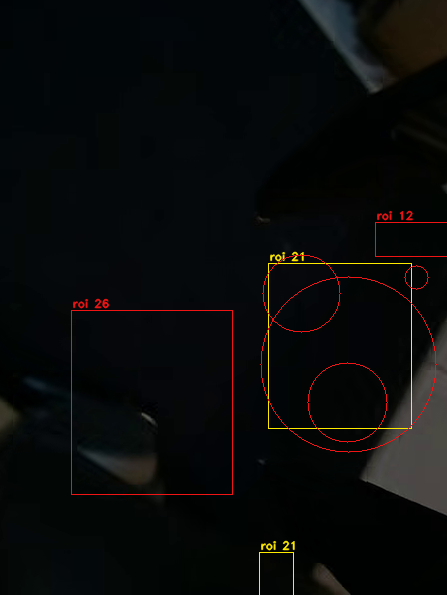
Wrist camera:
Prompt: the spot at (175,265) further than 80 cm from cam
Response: no

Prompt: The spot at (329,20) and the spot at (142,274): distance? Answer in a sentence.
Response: The estimated distance from the spot at (142,274) to the spot at (329,20) is 41.9 cm.

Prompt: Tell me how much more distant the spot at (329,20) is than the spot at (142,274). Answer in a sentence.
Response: The camera's distance to the spot at (329,20) is greater than its distance to the spot at (142,274) by 12.2 cm.

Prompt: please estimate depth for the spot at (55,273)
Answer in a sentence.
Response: The picture puts the spot at (55,273) at a depth of 37.5 cm.

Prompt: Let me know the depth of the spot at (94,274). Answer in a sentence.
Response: From the viewpoint of this photo, the spot at (94,274) is 38.9 cm away.

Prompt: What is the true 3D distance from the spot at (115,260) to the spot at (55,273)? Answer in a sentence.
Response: The vector from the spot at (115,260) to the spot at (55,273) has a length of 5.7 cm.

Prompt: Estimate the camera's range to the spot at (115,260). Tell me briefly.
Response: The spot at (115,260) sits 40.2 cm from the camera.

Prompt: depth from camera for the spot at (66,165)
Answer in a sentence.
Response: Relative to the camera, the spot at (66,165) sits at a depth of 38.9 cm.

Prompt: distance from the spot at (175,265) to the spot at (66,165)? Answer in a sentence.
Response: The Euclidean distance from the spot at (175,265) to the spot at (66,165) measures 14.0 cm.

